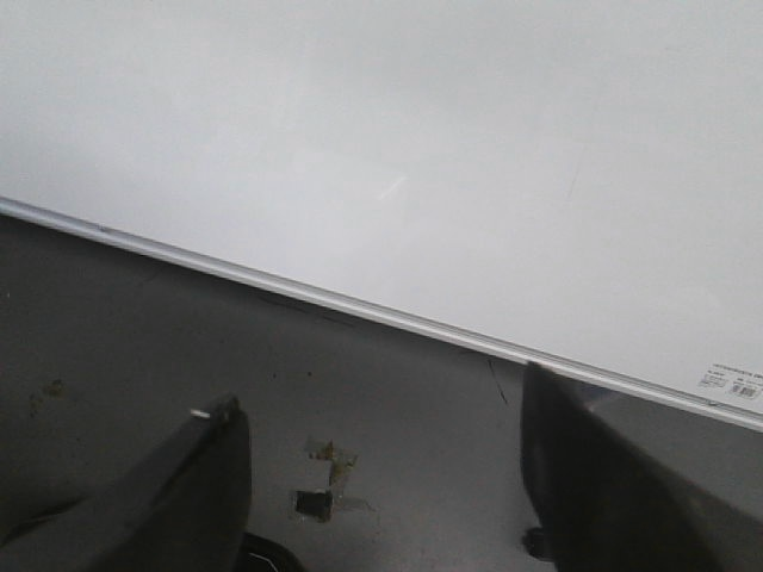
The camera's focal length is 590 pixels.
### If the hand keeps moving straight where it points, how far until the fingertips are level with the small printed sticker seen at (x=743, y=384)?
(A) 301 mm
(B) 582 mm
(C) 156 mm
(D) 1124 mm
(A) 301 mm

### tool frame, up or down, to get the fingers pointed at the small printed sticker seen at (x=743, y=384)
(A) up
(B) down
(B) down

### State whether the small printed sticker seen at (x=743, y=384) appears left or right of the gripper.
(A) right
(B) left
(A) right

